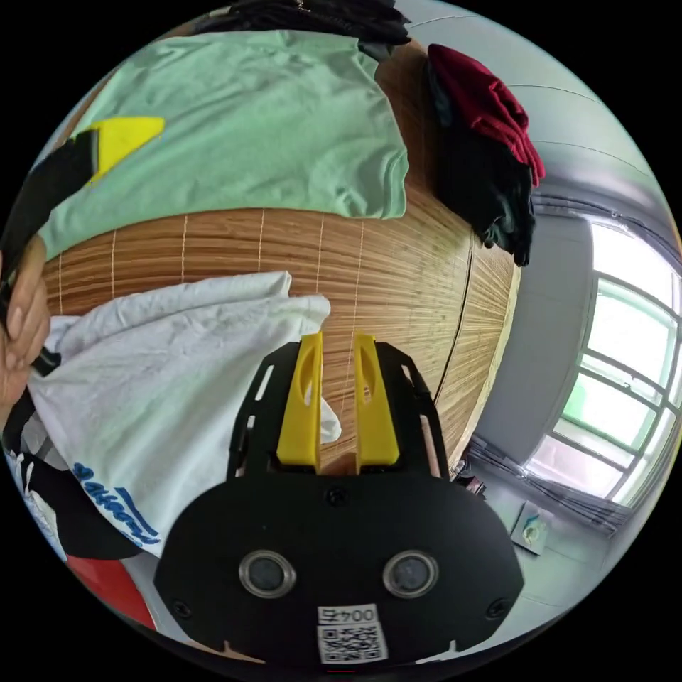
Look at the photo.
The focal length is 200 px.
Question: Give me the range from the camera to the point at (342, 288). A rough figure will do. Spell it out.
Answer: Ten inches.

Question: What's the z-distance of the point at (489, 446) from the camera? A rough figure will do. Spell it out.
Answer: Seventy-one inches.

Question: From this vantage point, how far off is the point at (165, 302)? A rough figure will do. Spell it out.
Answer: Five inches.

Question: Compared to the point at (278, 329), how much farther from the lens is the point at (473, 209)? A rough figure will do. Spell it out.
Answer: Two inches.

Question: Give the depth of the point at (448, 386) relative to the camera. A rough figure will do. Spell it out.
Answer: Twenty-three inches.

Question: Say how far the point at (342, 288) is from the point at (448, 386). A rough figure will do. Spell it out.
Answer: Twenty-one inches.

